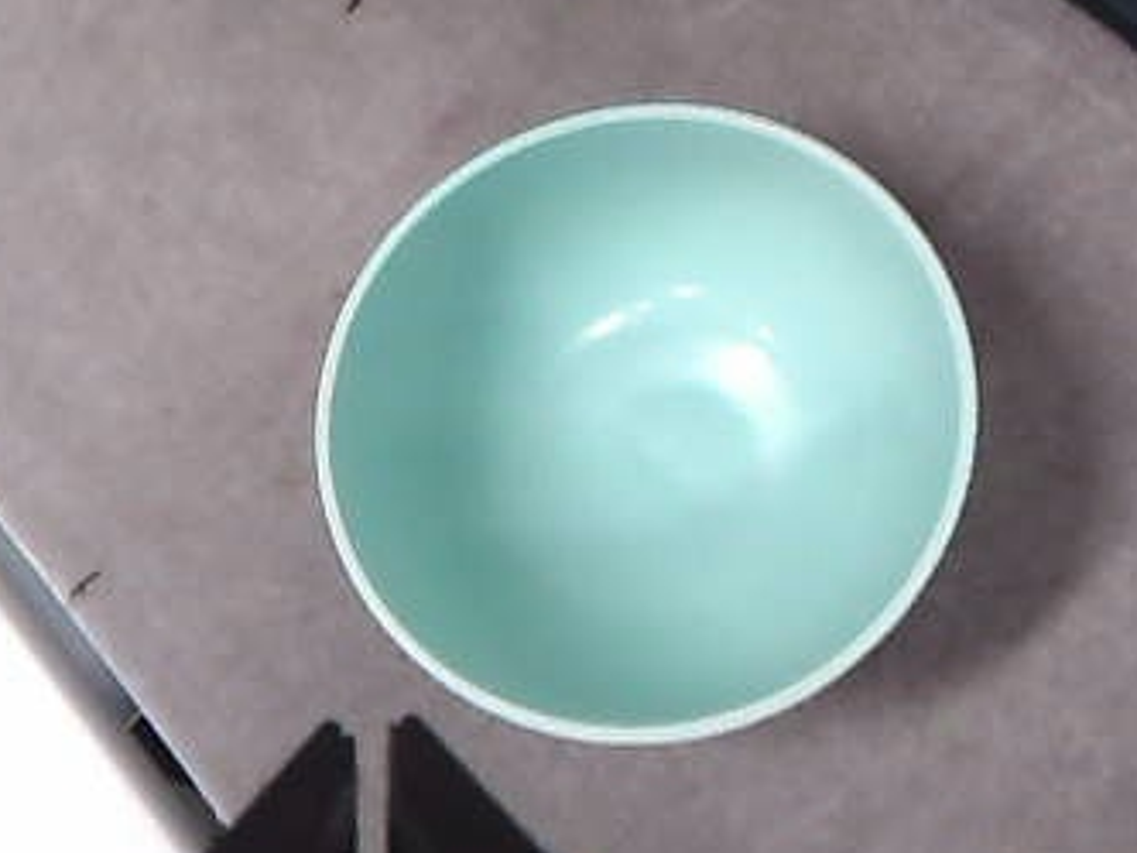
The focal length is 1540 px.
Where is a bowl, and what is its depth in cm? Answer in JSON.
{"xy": [645, 419], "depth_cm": 32.7}
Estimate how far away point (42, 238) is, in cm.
39.9
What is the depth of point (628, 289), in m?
0.325
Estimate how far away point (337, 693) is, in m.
0.344
